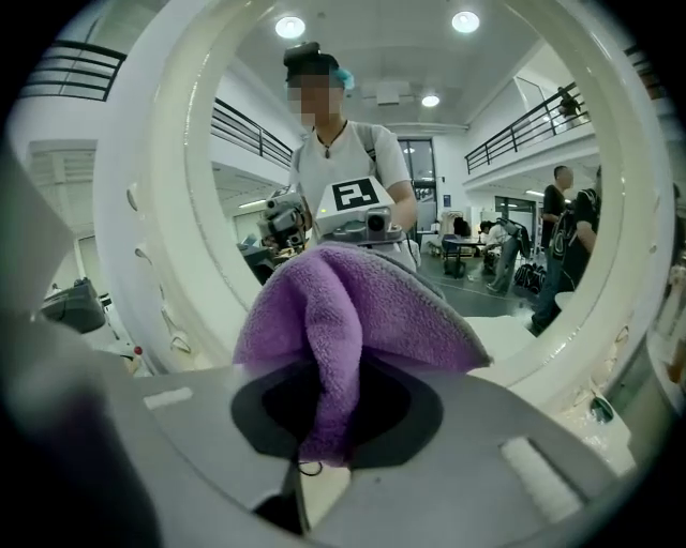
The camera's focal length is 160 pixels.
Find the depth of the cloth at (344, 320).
Estimated at 86 millimetres.
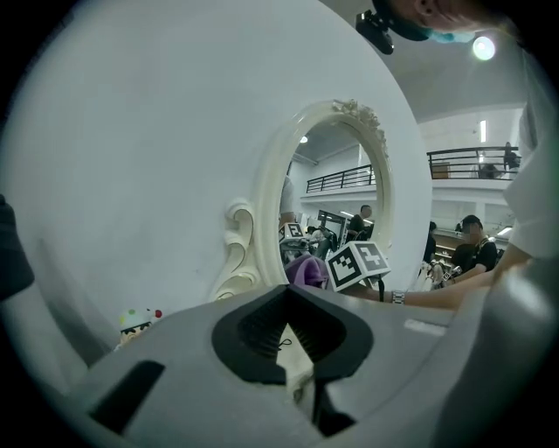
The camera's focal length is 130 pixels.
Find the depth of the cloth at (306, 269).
Estimated at 317 millimetres.
